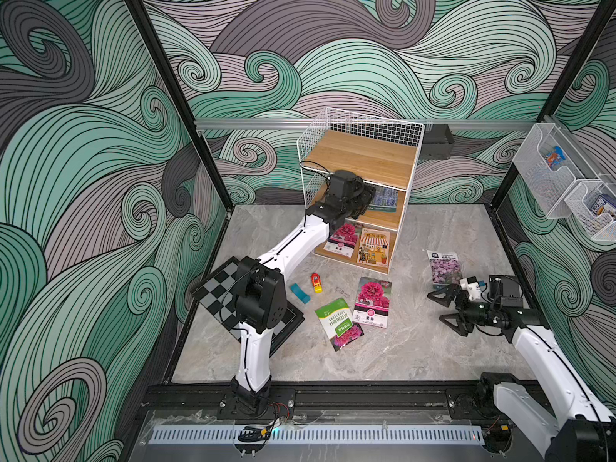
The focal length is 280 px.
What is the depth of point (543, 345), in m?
0.516
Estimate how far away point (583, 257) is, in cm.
81.6
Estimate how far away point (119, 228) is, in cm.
68.5
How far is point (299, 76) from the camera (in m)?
0.871
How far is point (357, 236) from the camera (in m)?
1.108
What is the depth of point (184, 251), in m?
0.956
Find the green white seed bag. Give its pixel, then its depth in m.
(336, 317), 0.905 m
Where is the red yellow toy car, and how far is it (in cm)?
(315, 278), 97.7 cm
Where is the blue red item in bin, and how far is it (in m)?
(556, 156), 0.846 m
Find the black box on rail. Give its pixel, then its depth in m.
(439, 142), 0.973 m
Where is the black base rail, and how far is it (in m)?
(167, 401), 0.760 m
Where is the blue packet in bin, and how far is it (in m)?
(601, 204), 0.688 m
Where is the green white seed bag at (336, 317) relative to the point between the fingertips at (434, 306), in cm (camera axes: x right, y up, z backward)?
-28.7, -6.4, -10.1
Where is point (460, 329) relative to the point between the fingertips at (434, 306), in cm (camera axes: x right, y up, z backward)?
5.1, -4.5, 5.8
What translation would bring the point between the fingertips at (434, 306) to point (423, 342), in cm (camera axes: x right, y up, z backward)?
-1.7, -12.7, -5.6
